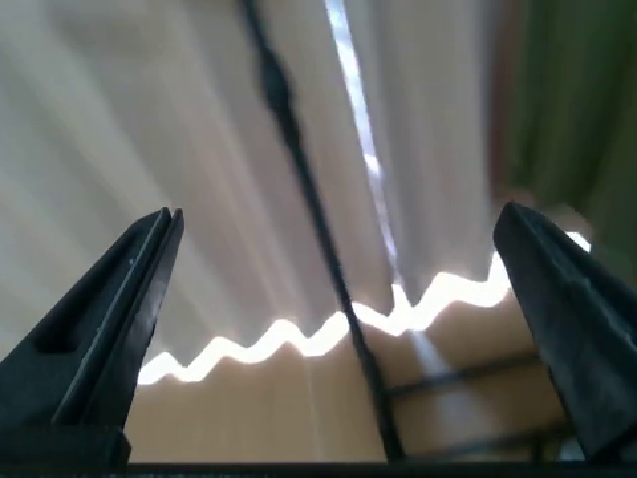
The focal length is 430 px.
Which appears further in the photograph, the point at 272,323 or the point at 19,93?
the point at 272,323

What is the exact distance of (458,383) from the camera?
1047 mm

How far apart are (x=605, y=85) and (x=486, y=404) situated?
0.739 meters

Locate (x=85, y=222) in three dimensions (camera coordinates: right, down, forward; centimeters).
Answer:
(-48.3, -3.4, 87.0)

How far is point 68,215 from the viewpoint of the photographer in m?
0.853

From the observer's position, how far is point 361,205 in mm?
924

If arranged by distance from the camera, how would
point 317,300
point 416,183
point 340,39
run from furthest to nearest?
point 317,300 → point 416,183 → point 340,39

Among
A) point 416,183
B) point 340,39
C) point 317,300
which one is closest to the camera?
point 340,39

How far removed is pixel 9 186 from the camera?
786mm

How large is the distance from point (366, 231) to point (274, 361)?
0.474 meters

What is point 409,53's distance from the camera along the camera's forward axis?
0.709 meters

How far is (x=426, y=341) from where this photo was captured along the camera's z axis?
1128mm

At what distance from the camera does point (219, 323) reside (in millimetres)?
1187

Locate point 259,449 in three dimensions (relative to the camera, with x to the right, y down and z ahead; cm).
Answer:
(-14.6, 51.6, 104.3)

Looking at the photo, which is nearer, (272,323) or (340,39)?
(340,39)

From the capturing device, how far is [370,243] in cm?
101.3

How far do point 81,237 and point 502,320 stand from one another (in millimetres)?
1021

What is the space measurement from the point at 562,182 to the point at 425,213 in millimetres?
332

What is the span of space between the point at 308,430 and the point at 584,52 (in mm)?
937

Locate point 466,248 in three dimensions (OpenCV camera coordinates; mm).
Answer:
(360, 25, 1065)

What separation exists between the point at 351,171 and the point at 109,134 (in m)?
0.452

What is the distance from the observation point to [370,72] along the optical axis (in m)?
0.696

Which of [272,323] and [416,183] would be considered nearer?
[416,183]
